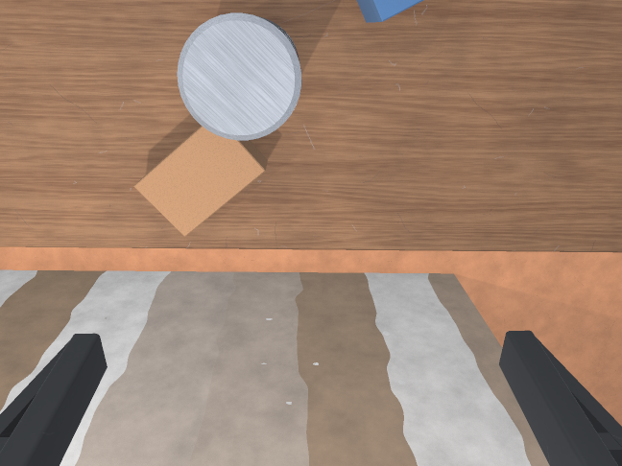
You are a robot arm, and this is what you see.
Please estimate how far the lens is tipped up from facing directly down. 24 degrees
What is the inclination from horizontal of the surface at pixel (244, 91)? 0 degrees
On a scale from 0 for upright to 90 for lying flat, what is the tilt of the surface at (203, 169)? 90 degrees
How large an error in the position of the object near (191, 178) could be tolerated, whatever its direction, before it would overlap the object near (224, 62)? 0.006 m
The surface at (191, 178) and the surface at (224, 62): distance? 0.127 m
